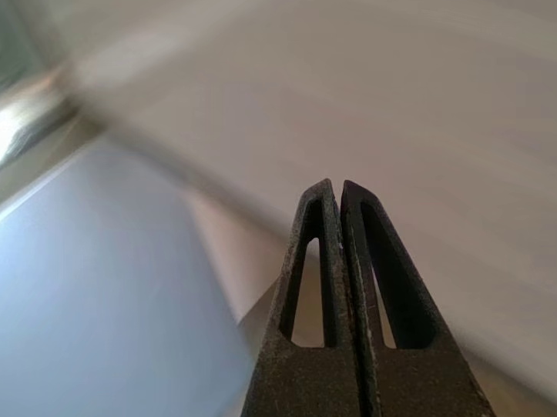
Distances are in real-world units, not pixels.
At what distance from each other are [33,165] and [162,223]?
0.605ft

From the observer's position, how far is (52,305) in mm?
578

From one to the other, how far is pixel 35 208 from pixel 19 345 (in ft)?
0.547

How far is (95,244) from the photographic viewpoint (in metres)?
0.593

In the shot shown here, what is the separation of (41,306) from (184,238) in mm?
210

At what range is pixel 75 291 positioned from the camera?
0.596 m

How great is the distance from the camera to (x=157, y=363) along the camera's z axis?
776mm

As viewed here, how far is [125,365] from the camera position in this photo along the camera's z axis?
0.719 meters

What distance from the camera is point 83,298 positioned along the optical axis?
2.003 feet

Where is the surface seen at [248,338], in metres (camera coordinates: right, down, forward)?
(-0.060, 0.261, 0.987)

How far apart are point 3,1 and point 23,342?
36.0cm

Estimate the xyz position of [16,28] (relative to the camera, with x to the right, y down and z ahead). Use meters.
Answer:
(-0.257, -0.177, 0.494)

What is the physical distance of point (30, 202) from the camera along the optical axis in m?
0.508

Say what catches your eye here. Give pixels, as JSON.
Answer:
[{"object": "open fridge door", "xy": [456, 126]}]

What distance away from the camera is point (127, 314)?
26.78 inches
